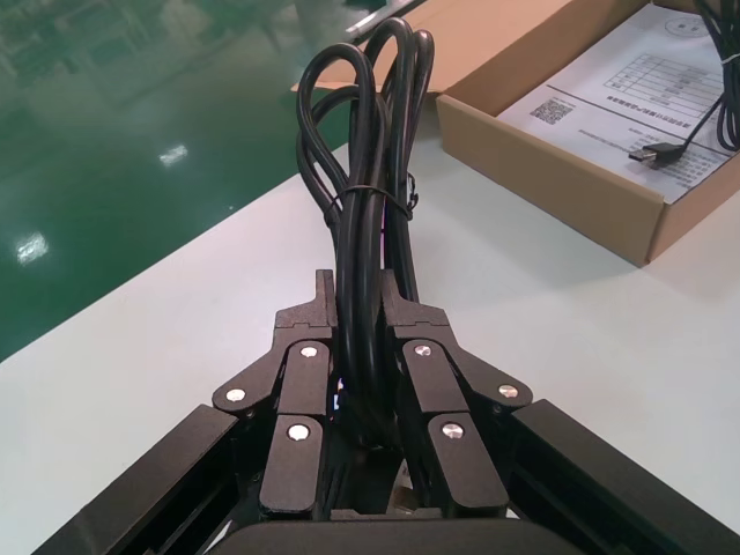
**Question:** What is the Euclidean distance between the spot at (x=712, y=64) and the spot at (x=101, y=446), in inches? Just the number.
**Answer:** 20.2

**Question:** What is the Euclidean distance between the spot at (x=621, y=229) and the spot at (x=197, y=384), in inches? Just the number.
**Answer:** 11.1

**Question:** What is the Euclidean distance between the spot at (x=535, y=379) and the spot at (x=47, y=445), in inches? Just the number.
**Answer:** 13.0

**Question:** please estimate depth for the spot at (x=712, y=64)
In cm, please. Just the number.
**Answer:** 38.9

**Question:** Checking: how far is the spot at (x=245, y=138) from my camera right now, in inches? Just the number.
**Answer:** 20.2

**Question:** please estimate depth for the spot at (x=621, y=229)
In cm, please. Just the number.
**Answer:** 29.8

